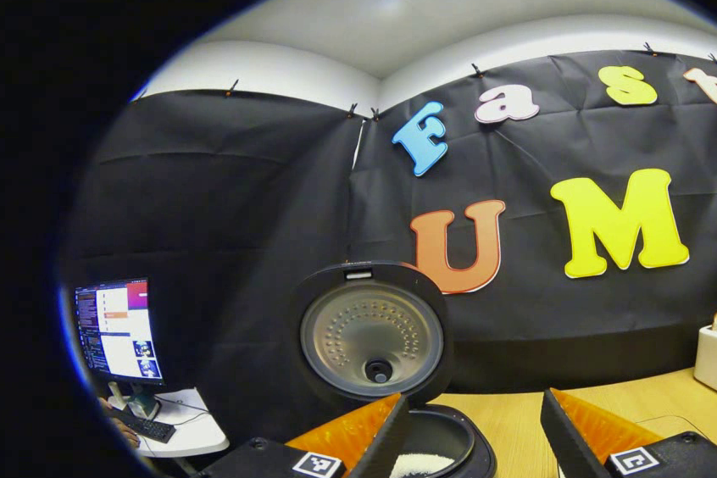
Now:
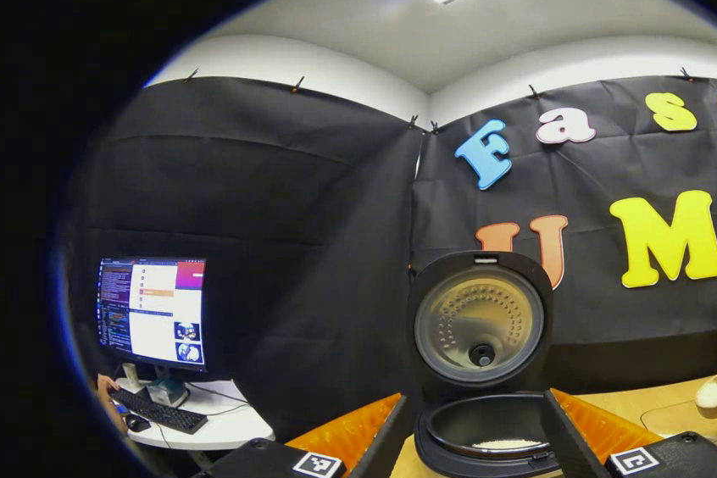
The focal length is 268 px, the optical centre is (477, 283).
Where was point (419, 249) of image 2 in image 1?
[355, 243]
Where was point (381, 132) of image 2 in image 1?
[317, 125]
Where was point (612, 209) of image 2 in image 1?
[553, 191]
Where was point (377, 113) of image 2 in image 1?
[314, 105]
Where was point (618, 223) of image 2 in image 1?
[560, 206]
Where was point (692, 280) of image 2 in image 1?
[647, 270]
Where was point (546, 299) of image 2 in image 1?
[439, 311]
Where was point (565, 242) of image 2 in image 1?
[502, 229]
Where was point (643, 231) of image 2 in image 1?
[589, 215]
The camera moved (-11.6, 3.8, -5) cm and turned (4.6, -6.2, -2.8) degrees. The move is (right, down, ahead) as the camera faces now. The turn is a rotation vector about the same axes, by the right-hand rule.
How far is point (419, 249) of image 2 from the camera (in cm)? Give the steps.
Same point in image 1: (355, 243)
Lens distortion: too large to triangulate
Depth ≈ 100.5 cm
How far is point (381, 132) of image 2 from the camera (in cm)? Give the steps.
Same point in image 1: (317, 125)
Lens distortion: too large to triangulate
Depth ≈ 95.0 cm
